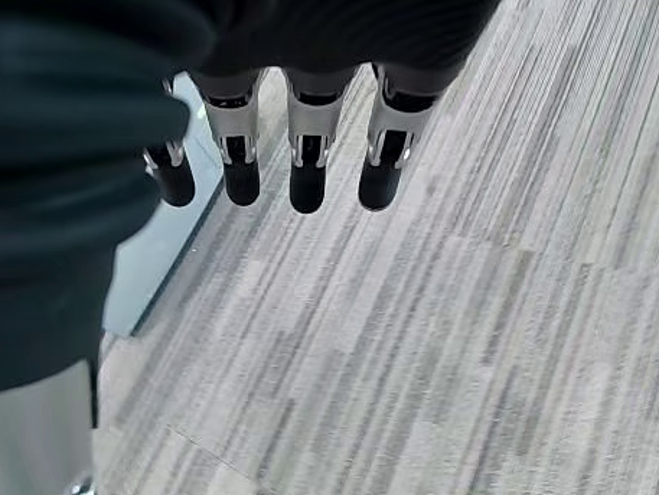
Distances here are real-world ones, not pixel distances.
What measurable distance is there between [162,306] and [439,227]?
18.99 inches

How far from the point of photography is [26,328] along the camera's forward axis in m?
0.05

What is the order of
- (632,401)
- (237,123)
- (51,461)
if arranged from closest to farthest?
(51,461) < (237,123) < (632,401)

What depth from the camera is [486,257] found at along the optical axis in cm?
63.9

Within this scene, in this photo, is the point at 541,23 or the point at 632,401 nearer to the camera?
the point at 632,401

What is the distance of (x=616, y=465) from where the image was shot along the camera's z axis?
480 millimetres

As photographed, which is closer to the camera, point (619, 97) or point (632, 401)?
point (632, 401)

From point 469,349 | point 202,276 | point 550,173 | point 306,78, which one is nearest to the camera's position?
point 306,78

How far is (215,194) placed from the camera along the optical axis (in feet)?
2.81

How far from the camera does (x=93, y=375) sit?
0.208ft

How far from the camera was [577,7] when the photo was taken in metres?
0.81

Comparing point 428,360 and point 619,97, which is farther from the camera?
point 619,97

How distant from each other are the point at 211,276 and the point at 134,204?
2.418 ft

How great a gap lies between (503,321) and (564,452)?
16.0 cm

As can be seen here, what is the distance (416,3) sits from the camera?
3.54 inches

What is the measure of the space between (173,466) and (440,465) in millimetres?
381

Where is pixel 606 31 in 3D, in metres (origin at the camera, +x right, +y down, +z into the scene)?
(0.399, -0.310, 0.768)

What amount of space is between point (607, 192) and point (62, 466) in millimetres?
701

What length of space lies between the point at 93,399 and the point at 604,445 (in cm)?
56.6

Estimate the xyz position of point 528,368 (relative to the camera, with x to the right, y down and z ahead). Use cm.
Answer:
(23.0, 14.4, 55.2)

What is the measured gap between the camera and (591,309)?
22.30 inches

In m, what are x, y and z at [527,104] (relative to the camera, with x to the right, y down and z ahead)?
(0.285, -0.204, 0.747)

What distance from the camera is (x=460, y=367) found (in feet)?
1.89
